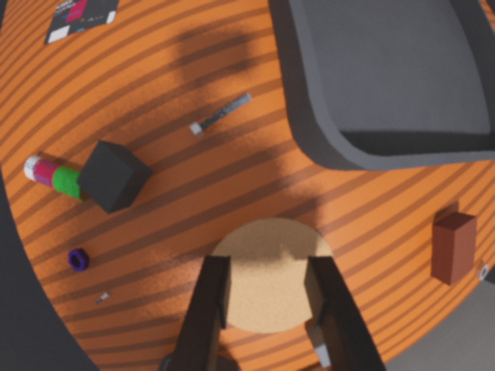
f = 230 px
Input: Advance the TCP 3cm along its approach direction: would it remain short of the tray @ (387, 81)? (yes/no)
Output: yes
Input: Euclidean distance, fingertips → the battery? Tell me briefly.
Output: About 15.2cm straight-line.
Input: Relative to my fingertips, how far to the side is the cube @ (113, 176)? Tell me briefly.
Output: Something like 8.4cm left.
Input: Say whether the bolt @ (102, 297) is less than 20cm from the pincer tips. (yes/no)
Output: yes
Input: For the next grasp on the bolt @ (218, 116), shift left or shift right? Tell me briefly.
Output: Left, I think.
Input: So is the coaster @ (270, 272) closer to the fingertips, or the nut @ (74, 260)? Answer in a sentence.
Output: My pick is the coaster.
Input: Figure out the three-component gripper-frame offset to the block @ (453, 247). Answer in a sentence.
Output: Move 15.4cm right, 0.4cm down and 0.7cm forward.
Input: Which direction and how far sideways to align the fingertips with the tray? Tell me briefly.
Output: Around 9.4cm right.
